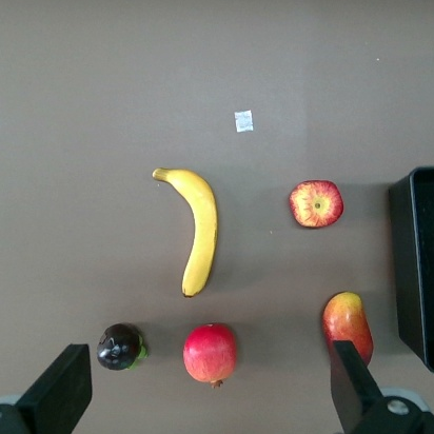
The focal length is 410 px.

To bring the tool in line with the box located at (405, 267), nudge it right.
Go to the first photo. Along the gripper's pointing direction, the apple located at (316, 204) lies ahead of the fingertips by 38.9 cm.
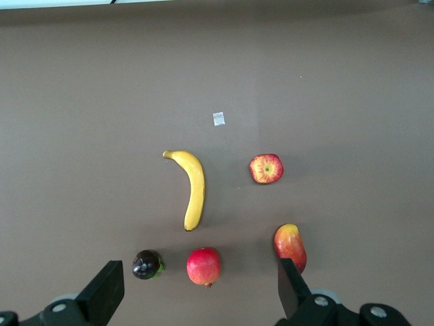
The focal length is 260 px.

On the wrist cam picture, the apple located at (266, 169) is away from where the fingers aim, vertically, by 2.0 cm up.
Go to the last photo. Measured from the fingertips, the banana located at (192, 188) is 43.2 cm away.
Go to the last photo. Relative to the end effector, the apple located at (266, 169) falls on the right.
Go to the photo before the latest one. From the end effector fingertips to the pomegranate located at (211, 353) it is 42.0 cm.
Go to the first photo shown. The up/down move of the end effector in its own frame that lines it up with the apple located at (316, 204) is 1.8 cm up.
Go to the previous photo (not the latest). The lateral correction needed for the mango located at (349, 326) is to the right.
